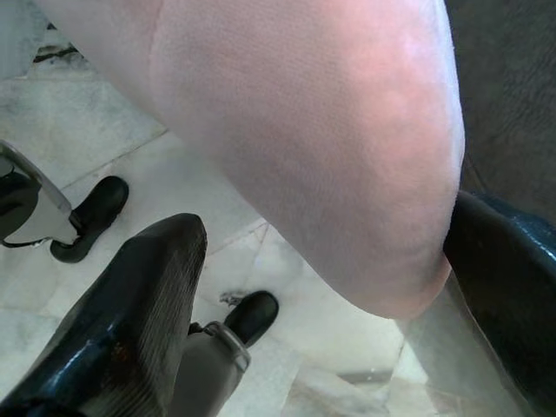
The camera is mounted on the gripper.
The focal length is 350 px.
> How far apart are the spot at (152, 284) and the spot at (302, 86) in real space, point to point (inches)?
1.8 inches
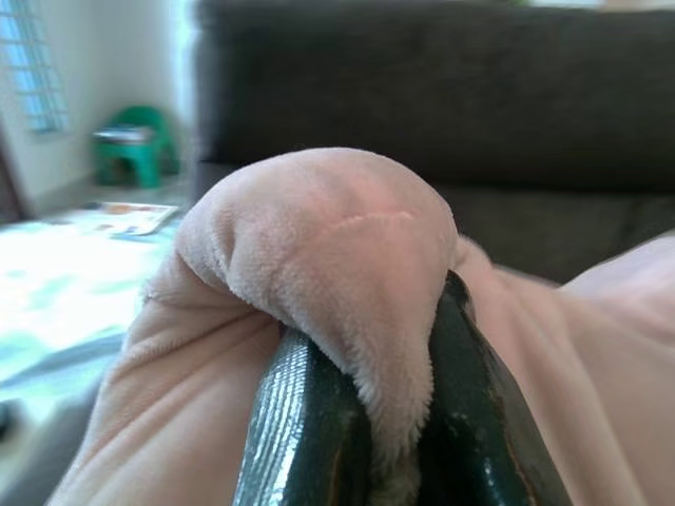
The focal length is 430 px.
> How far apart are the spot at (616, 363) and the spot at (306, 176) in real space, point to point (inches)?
3.7 inches
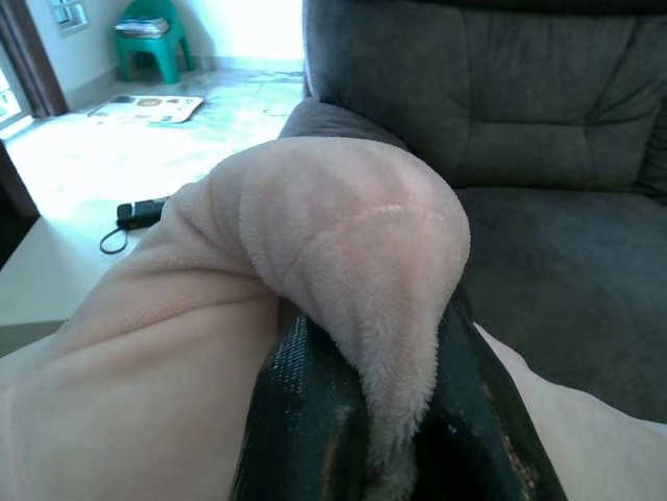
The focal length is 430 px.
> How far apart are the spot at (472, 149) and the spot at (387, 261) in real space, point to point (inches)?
32.3 inches
